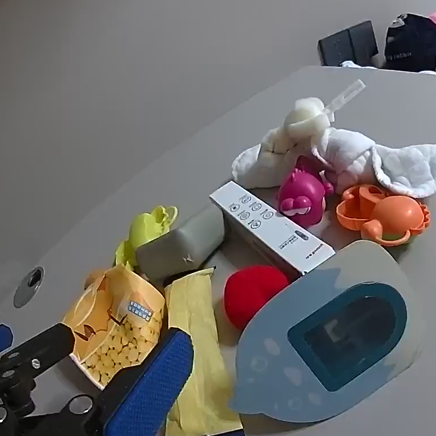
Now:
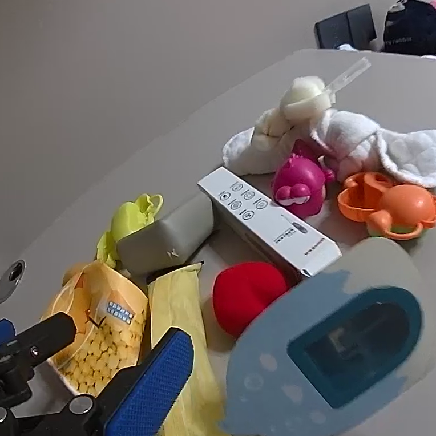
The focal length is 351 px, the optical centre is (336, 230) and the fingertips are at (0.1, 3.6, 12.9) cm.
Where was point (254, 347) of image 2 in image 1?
[259, 334]
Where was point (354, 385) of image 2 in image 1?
[348, 371]
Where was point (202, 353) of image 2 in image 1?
[213, 346]
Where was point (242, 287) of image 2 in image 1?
[250, 287]
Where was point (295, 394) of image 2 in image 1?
[295, 377]
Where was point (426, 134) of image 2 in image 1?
[417, 149]
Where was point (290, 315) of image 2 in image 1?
[290, 306]
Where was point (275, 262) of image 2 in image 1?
[279, 265]
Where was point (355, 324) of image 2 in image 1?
[347, 316]
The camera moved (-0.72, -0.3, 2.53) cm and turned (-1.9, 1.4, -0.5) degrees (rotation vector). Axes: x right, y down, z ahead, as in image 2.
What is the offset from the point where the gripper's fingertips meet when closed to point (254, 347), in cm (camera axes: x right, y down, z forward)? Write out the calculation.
Match in image 1: (259, 334)
Lens distortion: small
Corrected for the turn = (259, 334) rotated by (1.9, -1.4, 0.5) degrees = (250, 321)
Shift in y = 321 - 347 = -26 px
Pixels from centre = 321 - 230 = 91 px
Depth = (focal length * move down - pixels from centre * move ahead) / shift = (351 * (-0.3) - 91 * 2.53) / (-26) = (-105.3 - 230.23) / (-26) = -335.53 / (-26) = 12.9 cm
Right of the camera: about -3.2 cm
Down from the camera: about 4.6 cm
Offset = (right, down, depth) - fingertips = (-3.2, 4.6, 12.9) - (0.1, 3.6, 12.9) = (-3.3, 1.0, 0.0) cm
Would the fingertips close on that exact spot? maybe
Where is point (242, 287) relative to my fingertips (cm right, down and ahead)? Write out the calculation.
Match in image 1: (250, 287)
Lens distortion: small
Corrected for the turn = (250, 287) rotated by (1.9, -1.4, 0.5) degrees = (241, 275)
Shift in y = 275 - 287 = -12 px
Pixels from centre = 275 - 230 = 45 px
Depth = (focal length * move down - pixels from centre * move ahead) / shift = (351 * (-0.3) - 45 * 2.53) / (-12) = (-105.3 - 113.85) / (-12) = -219.15 / (-12) = 18.3 cm
Right of the camera: about -5.1 cm
Down from the camera: about 3.1 cm
Offset = (right, down, depth) - fingertips = (-5.1, 3.1, 18.3) - (0.1, 3.6, 12.9) = (-5.2, -0.5, 5.4) cm
Would the fingertips close on that exact spot? no
